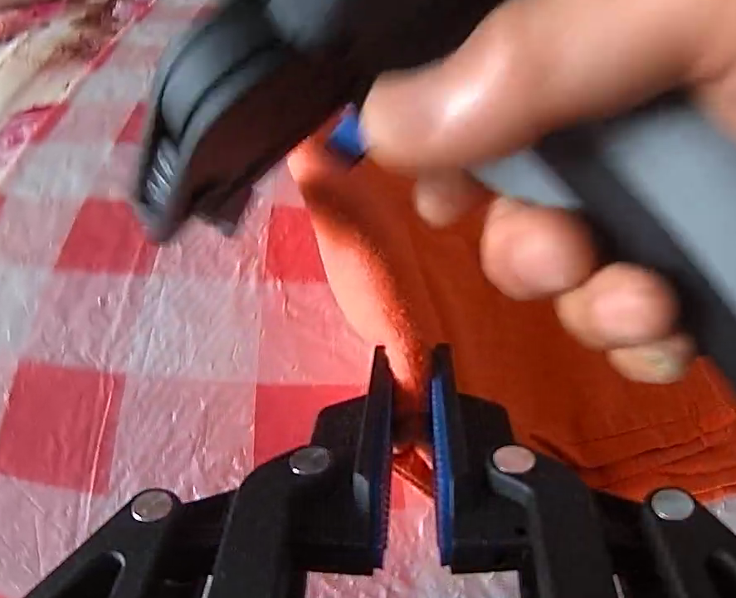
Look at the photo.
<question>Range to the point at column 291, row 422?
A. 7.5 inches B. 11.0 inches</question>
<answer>A. 7.5 inches</answer>
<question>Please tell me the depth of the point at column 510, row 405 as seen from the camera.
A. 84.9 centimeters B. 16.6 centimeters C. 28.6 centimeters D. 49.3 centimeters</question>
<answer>B. 16.6 centimeters</answer>
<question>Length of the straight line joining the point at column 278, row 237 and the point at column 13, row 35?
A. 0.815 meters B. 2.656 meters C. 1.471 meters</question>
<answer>A. 0.815 meters</answer>
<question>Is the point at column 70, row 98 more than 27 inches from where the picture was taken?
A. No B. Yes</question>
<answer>A. No</answer>
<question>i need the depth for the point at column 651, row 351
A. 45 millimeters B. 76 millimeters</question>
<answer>B. 76 millimeters</answer>
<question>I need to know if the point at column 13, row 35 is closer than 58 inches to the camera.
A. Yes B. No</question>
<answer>A. Yes</answer>
